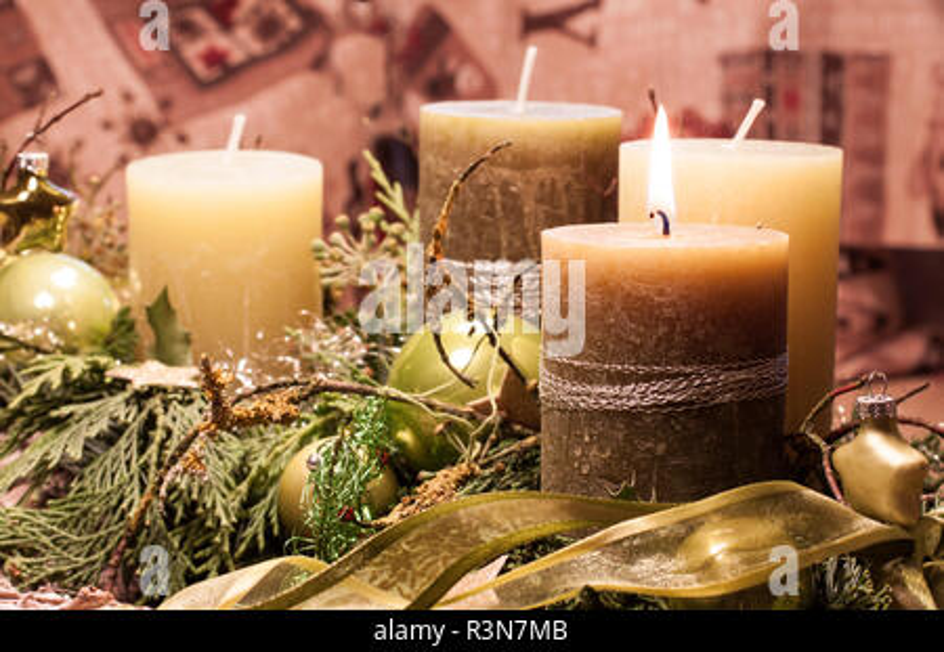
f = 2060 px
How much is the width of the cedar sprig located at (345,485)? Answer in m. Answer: 0.025 metres
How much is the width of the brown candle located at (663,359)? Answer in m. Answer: 0.070 metres
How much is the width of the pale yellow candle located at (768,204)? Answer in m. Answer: 0.072 metres
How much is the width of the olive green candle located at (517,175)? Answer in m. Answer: 0.071 metres
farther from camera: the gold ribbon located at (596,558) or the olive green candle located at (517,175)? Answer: the olive green candle
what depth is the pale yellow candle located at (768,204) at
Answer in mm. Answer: 653 millimetres
